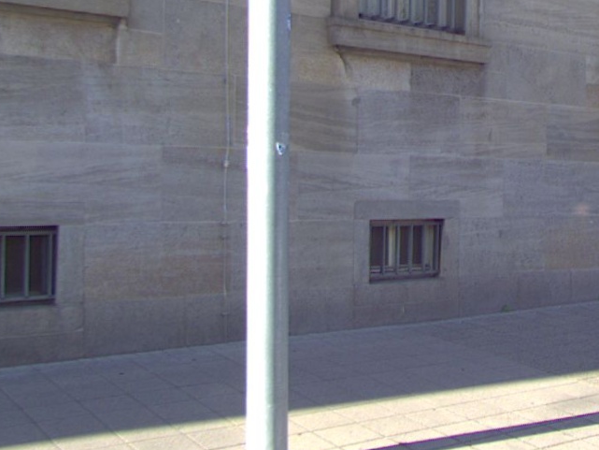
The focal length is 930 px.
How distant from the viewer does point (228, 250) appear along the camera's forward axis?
7.49 m

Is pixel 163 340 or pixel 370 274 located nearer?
pixel 163 340

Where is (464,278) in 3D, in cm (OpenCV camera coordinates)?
(155, 49, 859)

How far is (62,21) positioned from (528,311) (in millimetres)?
4701

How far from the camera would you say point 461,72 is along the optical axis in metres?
8.52

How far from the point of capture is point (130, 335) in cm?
716

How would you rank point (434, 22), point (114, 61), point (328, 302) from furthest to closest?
1. point (434, 22)
2. point (328, 302)
3. point (114, 61)

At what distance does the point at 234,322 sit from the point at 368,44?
2.50 metres

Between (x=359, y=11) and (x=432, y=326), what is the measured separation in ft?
8.77

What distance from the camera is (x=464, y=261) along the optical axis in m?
8.62

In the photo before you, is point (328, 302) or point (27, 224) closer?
point (27, 224)

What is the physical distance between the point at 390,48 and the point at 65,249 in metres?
3.07

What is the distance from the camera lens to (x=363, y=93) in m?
8.00

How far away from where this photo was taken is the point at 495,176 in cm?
877

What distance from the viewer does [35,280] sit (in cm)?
701

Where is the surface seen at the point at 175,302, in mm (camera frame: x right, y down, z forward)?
(-875, 550, 7277)

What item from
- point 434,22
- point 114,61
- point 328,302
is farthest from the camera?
point 434,22

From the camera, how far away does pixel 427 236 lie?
336 inches

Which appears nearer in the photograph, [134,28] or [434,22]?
[134,28]

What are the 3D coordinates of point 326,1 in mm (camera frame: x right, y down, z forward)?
(244, -1792, 7795)

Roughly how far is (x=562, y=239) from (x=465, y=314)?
4.79ft

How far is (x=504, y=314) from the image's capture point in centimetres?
844

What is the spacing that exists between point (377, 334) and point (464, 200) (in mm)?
1683
